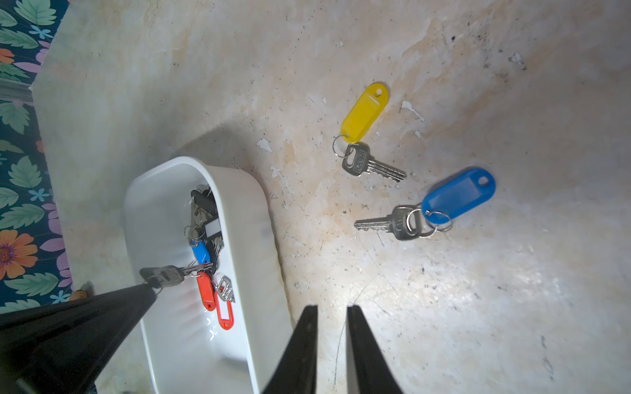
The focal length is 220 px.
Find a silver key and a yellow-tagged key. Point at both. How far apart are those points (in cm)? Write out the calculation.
Silver key: pixel (391, 223), depth ~ 17.3 cm
Yellow-tagged key: pixel (371, 103), depth ~ 17.2 cm
Gap in the image plane ~ 8.9 cm
Depth gap = 17.3 - 17.2 = 0.1 cm
Straight-line distance = sqrt(gap in the image plane**2 + depth gap**2) = sqrt(8.9**2 + 0.1**2) = 8.9 cm
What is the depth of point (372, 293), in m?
0.187
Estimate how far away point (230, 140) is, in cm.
24.7
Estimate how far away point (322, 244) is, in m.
0.205
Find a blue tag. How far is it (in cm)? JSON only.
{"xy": [456, 197], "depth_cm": 14.9}
